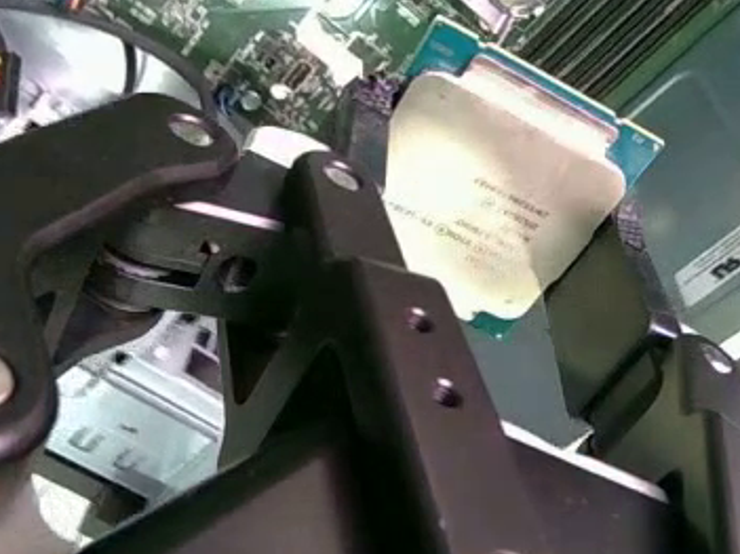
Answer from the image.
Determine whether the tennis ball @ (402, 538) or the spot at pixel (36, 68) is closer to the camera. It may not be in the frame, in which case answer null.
null
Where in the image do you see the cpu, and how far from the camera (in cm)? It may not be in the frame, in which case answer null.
(488, 190), 14.4cm
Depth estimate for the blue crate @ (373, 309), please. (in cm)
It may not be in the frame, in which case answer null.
null
